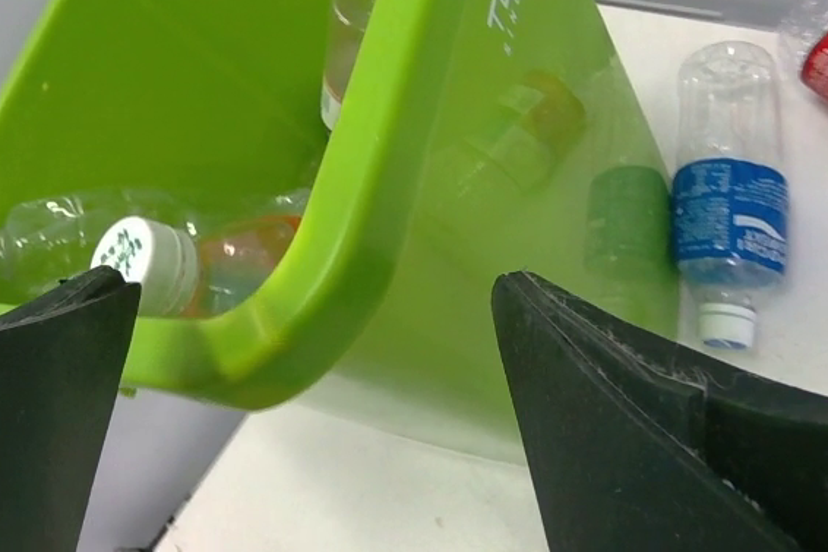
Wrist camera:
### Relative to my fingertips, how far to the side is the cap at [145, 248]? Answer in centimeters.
4.9 cm to the left.

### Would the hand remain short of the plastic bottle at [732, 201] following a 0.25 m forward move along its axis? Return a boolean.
False

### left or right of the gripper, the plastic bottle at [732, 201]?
Right.

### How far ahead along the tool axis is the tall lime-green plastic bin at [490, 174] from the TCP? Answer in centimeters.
Approximately 5.9 cm.

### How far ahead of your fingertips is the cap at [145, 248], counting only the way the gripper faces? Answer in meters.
Approximately 0.026 m.

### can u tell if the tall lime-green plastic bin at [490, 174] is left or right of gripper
Right.

